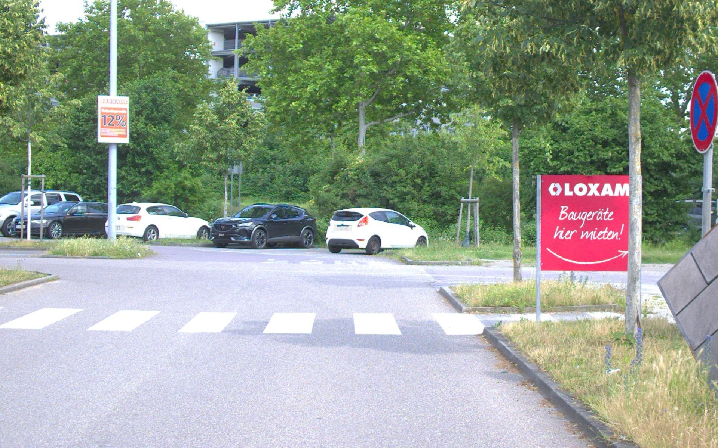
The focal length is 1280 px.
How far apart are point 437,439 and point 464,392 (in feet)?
6.47

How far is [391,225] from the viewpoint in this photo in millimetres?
39610

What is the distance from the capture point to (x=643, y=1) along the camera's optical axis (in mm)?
10416

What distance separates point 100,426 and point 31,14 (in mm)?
12196

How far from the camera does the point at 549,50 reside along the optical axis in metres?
11.1

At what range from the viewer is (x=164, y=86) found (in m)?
58.7

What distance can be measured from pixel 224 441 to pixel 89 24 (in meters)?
60.0

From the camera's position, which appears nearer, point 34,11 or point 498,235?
point 34,11

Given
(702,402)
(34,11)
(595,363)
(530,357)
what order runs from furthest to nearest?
1. (34,11)
2. (530,357)
3. (595,363)
4. (702,402)

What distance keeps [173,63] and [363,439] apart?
61.3 meters

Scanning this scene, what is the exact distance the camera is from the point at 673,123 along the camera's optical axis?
42.9 metres

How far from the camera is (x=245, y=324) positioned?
15.2 m

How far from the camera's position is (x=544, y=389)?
10269mm

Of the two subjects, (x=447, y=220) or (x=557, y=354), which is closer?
(x=557, y=354)

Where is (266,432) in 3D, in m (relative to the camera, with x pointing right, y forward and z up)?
(-0.58, 8.29, -1.37)

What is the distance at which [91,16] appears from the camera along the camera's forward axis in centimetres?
6539

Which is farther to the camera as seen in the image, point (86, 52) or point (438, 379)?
point (86, 52)

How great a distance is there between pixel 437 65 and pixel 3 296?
1561 inches

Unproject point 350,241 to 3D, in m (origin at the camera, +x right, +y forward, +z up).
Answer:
(-0.18, 39.52, -0.67)

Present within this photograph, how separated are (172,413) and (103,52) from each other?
5858 cm

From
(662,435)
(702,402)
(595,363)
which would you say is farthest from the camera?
(595,363)

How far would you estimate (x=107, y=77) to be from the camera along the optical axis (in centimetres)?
6675

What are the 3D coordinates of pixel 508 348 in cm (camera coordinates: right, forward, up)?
(152, 1285, -129)
